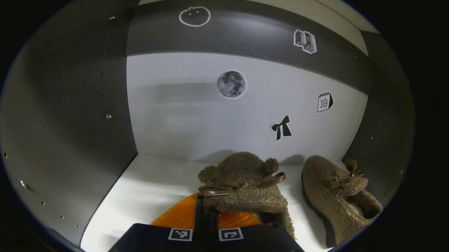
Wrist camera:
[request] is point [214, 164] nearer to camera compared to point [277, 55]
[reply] no
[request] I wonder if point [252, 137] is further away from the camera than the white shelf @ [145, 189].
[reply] yes
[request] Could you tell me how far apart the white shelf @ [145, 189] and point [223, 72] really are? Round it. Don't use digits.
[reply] twenty-two centimetres
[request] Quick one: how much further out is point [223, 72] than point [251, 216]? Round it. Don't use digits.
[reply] nine centimetres
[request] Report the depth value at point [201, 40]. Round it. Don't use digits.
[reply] fifteen centimetres
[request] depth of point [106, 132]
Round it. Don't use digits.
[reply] fourteen centimetres
